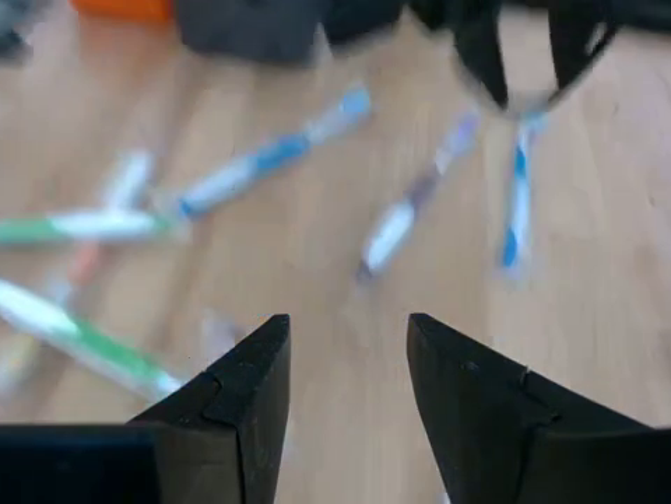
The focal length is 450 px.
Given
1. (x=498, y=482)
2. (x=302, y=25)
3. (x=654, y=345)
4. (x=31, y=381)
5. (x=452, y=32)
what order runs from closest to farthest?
(x=498, y=482), (x=452, y=32), (x=31, y=381), (x=654, y=345), (x=302, y=25)

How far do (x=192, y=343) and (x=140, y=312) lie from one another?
3.7 centimetres

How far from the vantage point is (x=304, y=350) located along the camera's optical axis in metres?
0.259

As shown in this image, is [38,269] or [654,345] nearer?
[38,269]

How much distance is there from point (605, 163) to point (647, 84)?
0.140 m

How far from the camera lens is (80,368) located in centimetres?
23.4

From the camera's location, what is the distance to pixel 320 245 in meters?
0.301

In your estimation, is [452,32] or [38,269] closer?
[452,32]

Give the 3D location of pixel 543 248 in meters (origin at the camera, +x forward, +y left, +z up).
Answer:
(0.325, -0.144, 0.002)

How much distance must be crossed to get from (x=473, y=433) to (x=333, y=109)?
329 mm

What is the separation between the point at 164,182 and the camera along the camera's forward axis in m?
0.311

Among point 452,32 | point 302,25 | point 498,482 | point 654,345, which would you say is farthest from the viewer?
point 302,25

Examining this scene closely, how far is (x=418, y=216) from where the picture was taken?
1.068 feet

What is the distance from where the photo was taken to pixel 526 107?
0.411 metres

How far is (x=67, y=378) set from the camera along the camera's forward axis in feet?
0.757

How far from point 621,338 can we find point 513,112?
210mm

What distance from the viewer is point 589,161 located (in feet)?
1.256

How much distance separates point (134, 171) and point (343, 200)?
0.147 m

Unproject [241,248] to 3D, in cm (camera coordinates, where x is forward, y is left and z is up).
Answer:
(29.1, 6.2, 0.2)

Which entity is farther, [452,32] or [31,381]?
[31,381]

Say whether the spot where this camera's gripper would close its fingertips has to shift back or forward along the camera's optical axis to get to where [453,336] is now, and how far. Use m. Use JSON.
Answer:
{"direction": "back", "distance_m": 0.018}

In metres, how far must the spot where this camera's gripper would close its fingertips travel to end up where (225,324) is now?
0.165

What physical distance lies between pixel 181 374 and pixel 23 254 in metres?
0.130

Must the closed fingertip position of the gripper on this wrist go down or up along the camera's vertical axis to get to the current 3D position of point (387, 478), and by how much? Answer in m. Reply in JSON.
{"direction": "down", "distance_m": 0.094}

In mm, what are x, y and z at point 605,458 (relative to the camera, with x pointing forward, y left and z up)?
(47, -27, -21)

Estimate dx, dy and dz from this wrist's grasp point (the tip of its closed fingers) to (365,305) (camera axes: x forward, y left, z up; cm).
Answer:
(17.1, -1.5, -1.4)

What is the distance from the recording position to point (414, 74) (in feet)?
1.374
